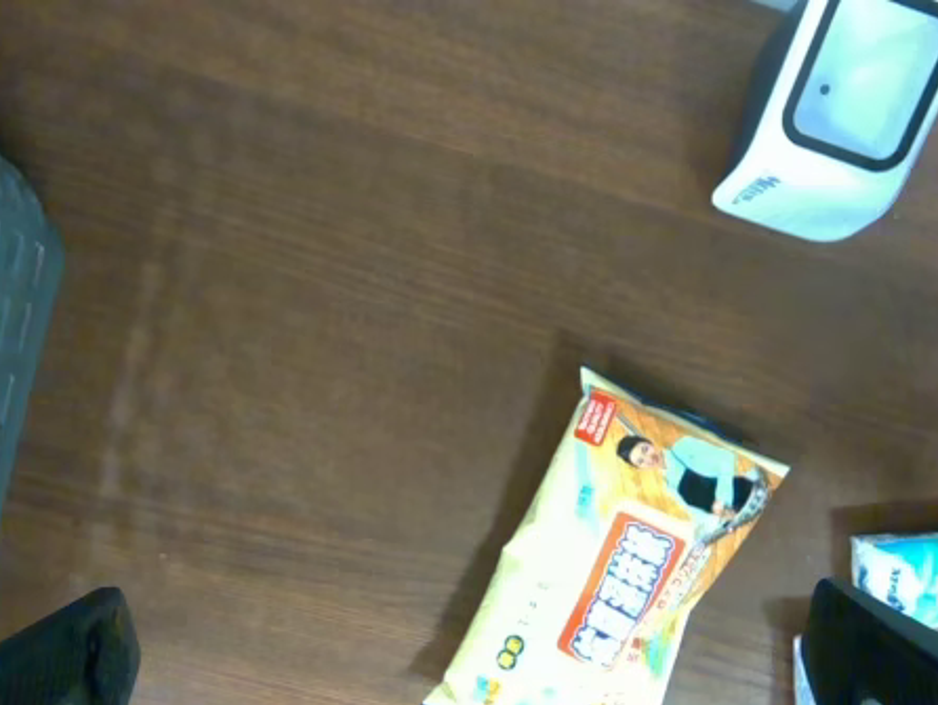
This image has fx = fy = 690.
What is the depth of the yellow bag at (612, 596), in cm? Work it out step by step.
Real span ≈ 10.9 cm
Opposite edges: (506, 545), (682, 630)
Apparent span = √((682 - 506)² + (630 - 545)²) = 195 px
Distance from the camera = focal length × real span / apparent span = 690 × 10.9 / 195 = 38.6 cm
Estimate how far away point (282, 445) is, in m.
0.402
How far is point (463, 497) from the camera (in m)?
0.411
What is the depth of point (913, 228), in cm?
44.4
